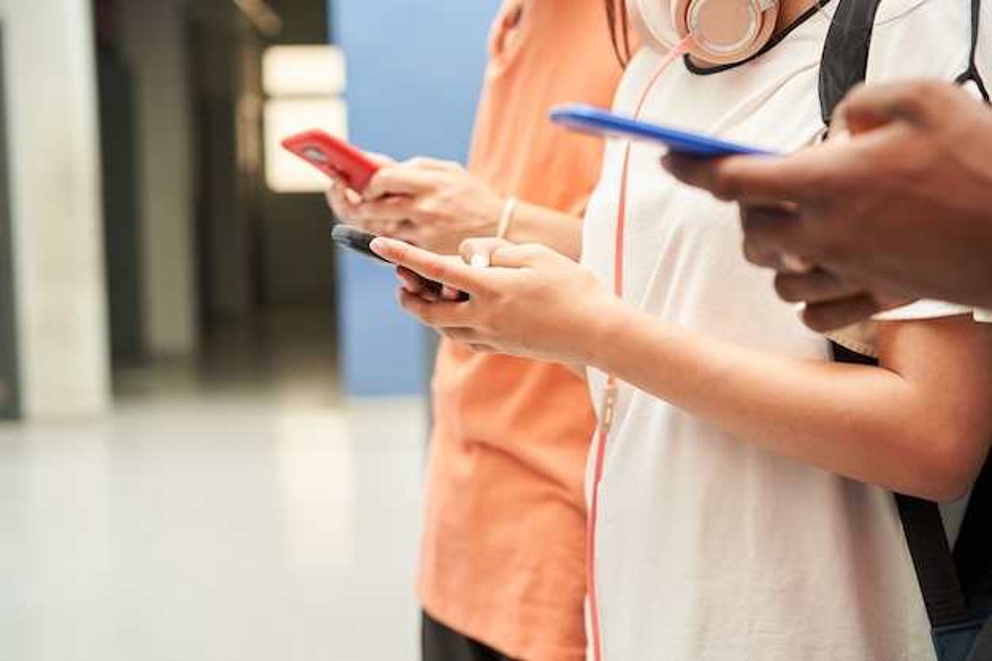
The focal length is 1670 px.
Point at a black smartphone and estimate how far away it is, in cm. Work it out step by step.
Location: (363, 248)
Edge pixels: (331, 229), (466, 300)
Size in the image = sqrt((466 - 331)^2 + (300 - 229)^2) = 153 px
Physical size: about 10.7 cm
Distance from the camera = focal length * physical size / size in the image = 1670 * 10.7 / 153 = 116.8 cm
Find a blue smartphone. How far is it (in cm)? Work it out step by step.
Location: (645, 132)
Edge pixels: (552, 111), (774, 154)
Size in the image = sqrt((774 - 552)^2 + (154 - 111)^2) = 226 px
Physical size: about 11.3 cm
Distance from the camera = focal length * physical size / size in the image = 1670 * 11.3 / 226 = 83.5 cm
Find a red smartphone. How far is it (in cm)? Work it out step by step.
Location: (333, 157)
Edge pixels: (284, 138), (371, 175)
Size in the image = sqrt((371 - 284)^2 + (175 - 138)^2) = 95 px
Physical size: about 8.1 cm
Distance from the camera = focal length * physical size / size in the image = 1670 * 8.1 / 95 = 142.4 cm
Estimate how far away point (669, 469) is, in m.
1.138
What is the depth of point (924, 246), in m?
0.806
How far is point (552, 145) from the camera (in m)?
1.397
